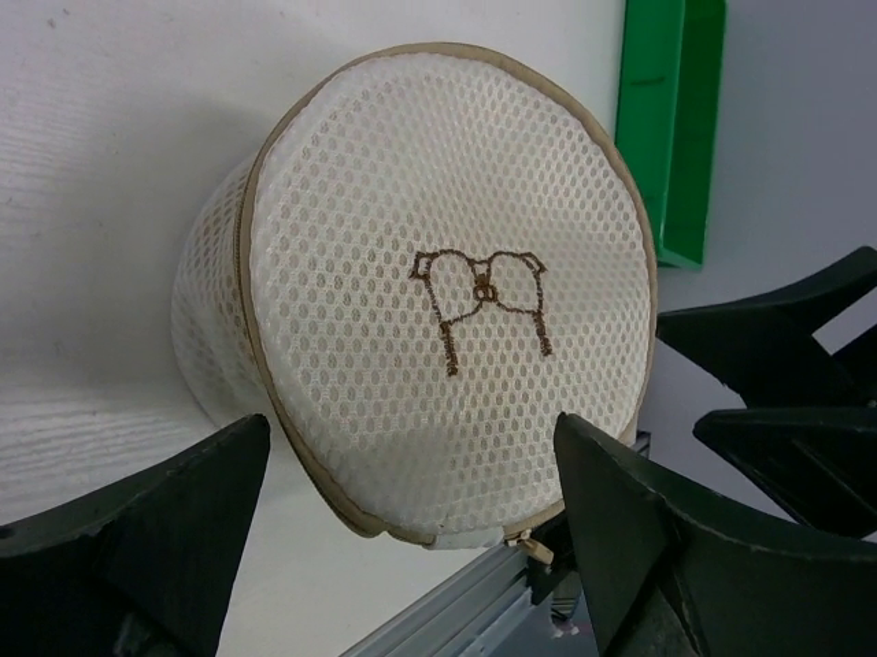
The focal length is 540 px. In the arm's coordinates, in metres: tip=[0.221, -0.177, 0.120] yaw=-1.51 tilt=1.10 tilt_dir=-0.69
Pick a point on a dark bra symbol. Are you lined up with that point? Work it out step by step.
Dark bra symbol: pixel (498, 279)
Going straight down, the gripper lands at: (396, 415)
Error right in the image ≈ 0.041 m
Error up in the image ≈ 0.039 m
Image right, in the arm's axes = (cos(yaw), sin(yaw)) = (cos(-1.51), sin(-1.51)) = (0.061, -0.998)
Image up, in the arm's axes = (-sin(yaw), cos(yaw)) = (0.998, 0.061)
Move = error right * image right + error up * image up = 0.041 * (0.061, -0.998) + 0.039 * (0.998, 0.061) = (0.041, -0.039) m
Target = tip + move = (0.221, -0.177) + (0.041, -0.039) = (0.262, -0.216) m
Length of the move = sqrt(0.041^2 + (-0.039)^2) = 0.057 m
Lined up (within 0.02 m)? 0.057 >= 0.02, so no
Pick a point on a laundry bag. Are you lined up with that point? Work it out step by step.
Laundry bag: pixel (418, 279)
Going straight down, the gripper lands at: (396, 415)
Error right in the image ≈ 0.013 m
Error up in the image ≈ 0.039 m
Image right, in the arm's axes = (cos(yaw), sin(yaw)) = (cos(-1.51), sin(-1.51)) = (0.061, -0.998)
Image up, in the arm's axes = (-sin(yaw), cos(yaw)) = (0.998, 0.061)
Move = error right * image right + error up * image up = 0.013 * (0.061, -0.998) + 0.039 * (0.998, 0.061) = (0.040, -0.011) m
Target = tip + move = (0.221, -0.177) + (0.040, -0.011) = (0.261, -0.188) m
Length of the move = sqrt(0.040^2 + (-0.011)^2) = 0.041 m
Lined up (within 0.02 m)? 0.041 >= 0.02, so no
